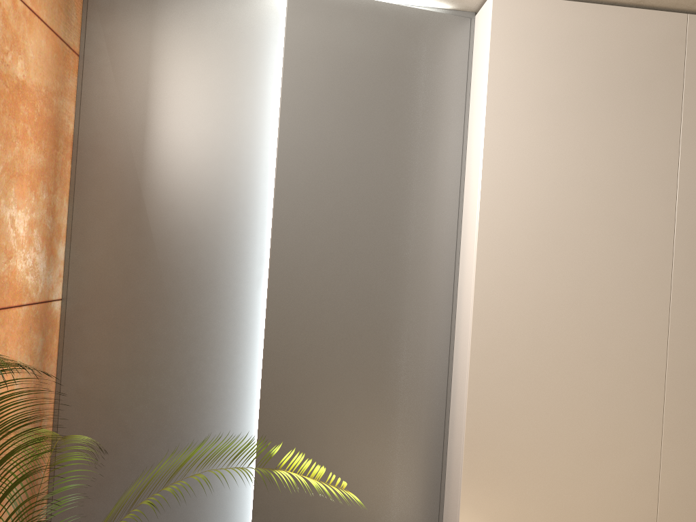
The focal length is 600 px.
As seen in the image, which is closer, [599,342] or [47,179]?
[47,179]

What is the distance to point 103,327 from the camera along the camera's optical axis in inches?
94.6

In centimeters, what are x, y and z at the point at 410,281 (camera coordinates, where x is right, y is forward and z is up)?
(26, 248, -8)

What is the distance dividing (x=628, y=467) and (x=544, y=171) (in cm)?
121

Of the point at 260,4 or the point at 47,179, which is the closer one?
the point at 47,179

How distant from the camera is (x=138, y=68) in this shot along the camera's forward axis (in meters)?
2.42

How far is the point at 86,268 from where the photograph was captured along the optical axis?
2.40m

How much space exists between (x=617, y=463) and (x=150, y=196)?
213 centimetres

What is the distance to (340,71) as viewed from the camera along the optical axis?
7.86 ft

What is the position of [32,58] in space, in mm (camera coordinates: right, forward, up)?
(-1045, 1995, 669)

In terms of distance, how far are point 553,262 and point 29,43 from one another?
2011 millimetres

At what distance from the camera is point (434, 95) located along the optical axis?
2.50 metres

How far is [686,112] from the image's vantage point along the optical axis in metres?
2.40

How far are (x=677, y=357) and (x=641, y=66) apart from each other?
3.80 feet

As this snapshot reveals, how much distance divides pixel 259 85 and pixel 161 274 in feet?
2.84

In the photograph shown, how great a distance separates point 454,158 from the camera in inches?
99.6

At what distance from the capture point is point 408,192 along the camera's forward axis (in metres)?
2.48

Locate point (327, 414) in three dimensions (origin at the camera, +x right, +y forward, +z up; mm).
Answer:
(-82, 2393, -609)

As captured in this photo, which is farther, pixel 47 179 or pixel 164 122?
pixel 164 122

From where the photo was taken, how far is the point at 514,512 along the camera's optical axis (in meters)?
2.33

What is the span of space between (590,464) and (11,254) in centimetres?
223
